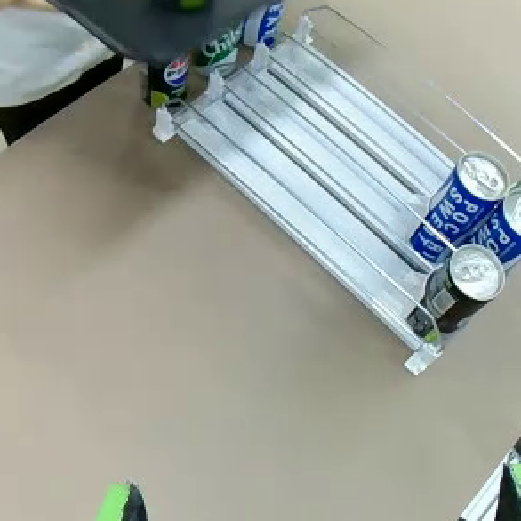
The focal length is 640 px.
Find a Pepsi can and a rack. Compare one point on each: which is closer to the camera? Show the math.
Pepsi can: at (473, 187), depth ≈ 54.5 cm
Rack: at (342, 166), depth ≈ 69.4 cm
Comparison: 54.5 < 69.4
Closer: Pepsi can
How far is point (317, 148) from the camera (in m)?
0.697
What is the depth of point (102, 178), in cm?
64.7
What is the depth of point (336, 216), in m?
0.668
